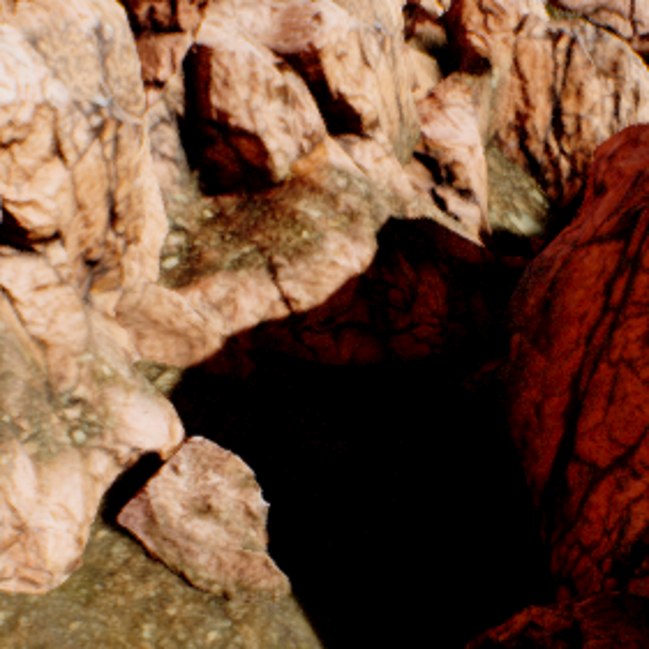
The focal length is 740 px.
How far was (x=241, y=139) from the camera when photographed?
23.8m

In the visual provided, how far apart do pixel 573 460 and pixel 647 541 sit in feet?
10.8

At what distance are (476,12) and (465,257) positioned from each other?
18.1m

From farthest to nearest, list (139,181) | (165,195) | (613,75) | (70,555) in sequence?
(613,75) → (165,195) → (139,181) → (70,555)

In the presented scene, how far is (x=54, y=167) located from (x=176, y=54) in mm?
8511

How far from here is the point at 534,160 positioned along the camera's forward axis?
36.8 meters

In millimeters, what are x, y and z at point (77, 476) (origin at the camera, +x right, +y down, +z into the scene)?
(-4380, 2887, 14348)

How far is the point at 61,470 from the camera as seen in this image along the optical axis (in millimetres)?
14258

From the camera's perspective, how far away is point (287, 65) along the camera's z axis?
24.7 meters

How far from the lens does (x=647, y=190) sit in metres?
18.3

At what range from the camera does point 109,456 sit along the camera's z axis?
15.5 m

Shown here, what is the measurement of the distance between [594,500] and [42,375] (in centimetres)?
1112

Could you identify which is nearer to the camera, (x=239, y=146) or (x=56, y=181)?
(x=56, y=181)

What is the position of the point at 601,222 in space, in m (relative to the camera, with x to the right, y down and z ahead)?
(7.98, -2.89, 20.76)

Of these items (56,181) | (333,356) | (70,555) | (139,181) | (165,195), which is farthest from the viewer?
(165,195)

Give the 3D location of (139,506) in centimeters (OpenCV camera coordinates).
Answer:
(-339, 354, 1456)

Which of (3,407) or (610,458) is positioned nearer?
(3,407)

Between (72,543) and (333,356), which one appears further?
(333,356)

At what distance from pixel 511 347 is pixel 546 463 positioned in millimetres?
4733

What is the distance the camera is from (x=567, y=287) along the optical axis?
64.0ft

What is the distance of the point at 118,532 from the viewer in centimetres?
1444

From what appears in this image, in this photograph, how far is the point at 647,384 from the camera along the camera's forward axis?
14515 millimetres

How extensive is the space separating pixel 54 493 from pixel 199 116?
13647 mm
